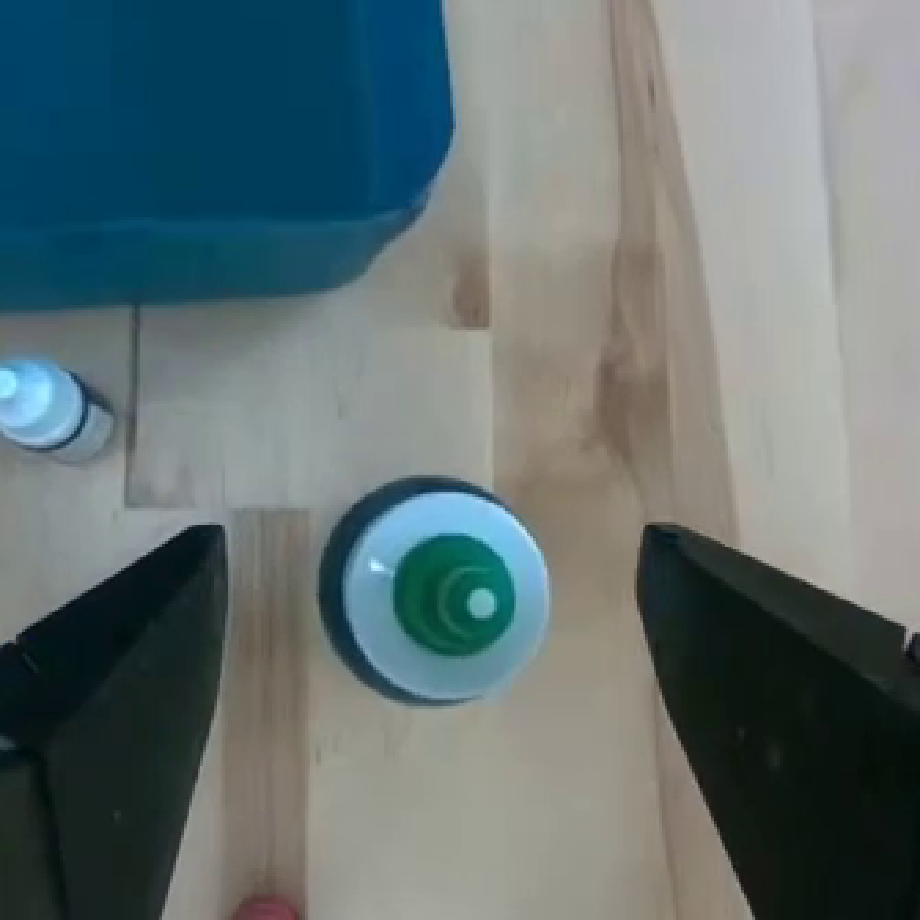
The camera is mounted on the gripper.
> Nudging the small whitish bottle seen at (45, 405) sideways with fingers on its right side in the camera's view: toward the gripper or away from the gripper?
away from the gripper
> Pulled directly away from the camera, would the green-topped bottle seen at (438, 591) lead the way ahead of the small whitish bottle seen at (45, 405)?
no
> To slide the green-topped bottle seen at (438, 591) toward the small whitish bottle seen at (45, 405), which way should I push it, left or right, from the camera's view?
left
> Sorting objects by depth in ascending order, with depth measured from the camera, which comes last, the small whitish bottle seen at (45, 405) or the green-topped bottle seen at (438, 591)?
the small whitish bottle
